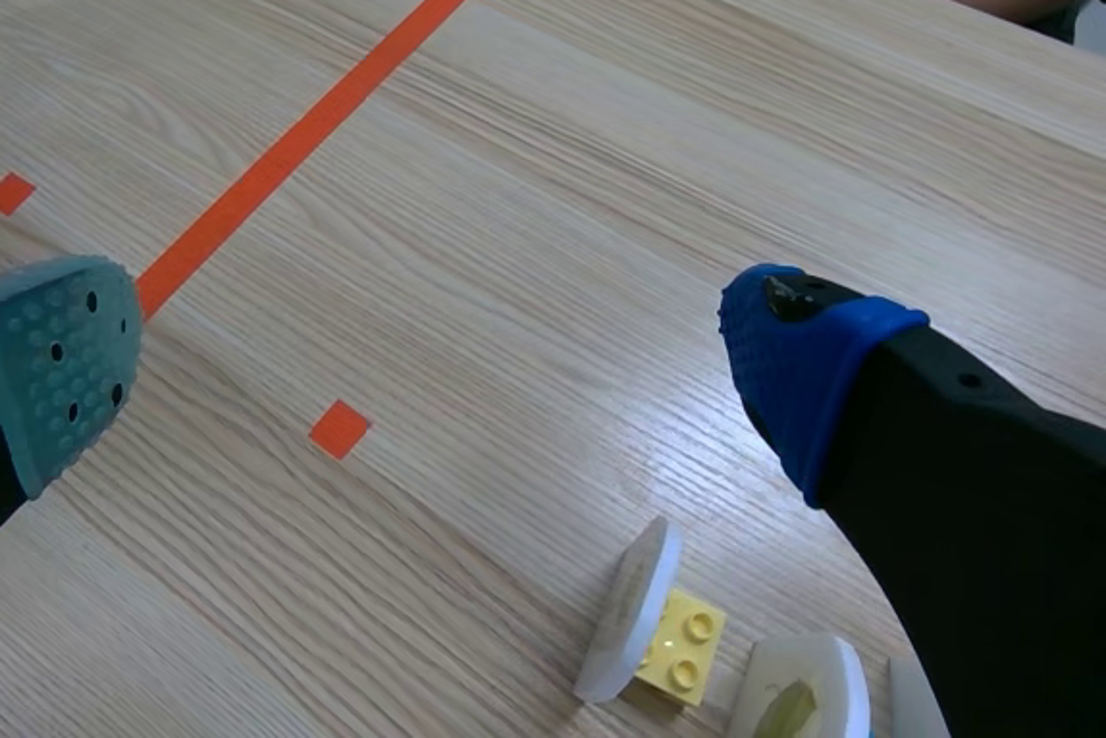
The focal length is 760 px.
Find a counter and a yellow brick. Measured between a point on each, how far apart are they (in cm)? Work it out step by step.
Counter: at (644, 199), depth ≈ 36.9 cm
Yellow brick: at (686, 648), depth ≈ 25.6 cm
Offset across the image ≈ 16.5 cm
Depth offset = 36.9 - 25.6 = 11.3 cm
Distance = sqrt(offset across the image^2 + depth offset^2) = sqrt(16.5^2 + 11.3^2) = 20.0 cm
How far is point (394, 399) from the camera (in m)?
0.321
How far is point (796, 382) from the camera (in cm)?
9.8
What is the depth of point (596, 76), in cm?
40.8
